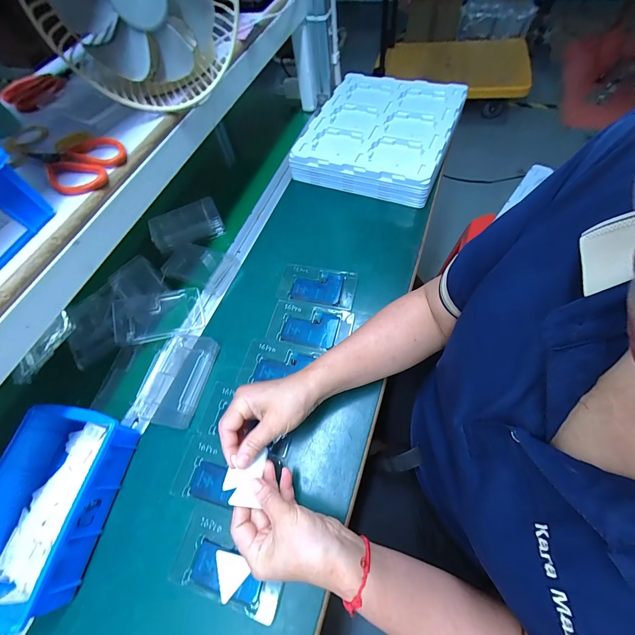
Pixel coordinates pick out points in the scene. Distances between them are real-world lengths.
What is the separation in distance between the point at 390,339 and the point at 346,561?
22.8 centimetres

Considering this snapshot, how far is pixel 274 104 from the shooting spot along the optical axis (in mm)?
785

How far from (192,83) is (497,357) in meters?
0.479

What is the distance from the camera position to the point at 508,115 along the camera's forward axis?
1683 millimetres

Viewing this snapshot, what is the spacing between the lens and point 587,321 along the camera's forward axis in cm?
17.3

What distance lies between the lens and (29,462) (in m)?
0.390

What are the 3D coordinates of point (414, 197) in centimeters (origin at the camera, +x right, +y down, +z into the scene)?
(18.0, -22.4, 55.4)

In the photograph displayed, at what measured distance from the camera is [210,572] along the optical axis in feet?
1.097

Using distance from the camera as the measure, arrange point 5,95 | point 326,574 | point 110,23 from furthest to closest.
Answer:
point 5,95 > point 110,23 > point 326,574

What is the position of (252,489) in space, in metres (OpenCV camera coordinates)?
(-0.069, 0.182, 0.313)

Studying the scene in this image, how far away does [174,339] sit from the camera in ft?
1.526

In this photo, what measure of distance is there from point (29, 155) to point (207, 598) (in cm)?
54.2

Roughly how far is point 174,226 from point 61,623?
56.7 cm

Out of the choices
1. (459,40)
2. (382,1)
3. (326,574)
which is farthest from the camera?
(459,40)

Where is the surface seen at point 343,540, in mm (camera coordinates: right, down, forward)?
(25, 214, 285)

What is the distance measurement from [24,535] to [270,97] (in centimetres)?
92.6

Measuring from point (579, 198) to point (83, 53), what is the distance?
1.574ft

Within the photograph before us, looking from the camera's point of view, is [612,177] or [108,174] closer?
[612,177]

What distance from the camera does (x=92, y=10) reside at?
0.964ft

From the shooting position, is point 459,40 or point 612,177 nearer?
point 612,177

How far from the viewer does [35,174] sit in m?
0.346

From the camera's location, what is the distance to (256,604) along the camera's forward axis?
319 mm

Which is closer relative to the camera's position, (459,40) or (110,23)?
(110,23)
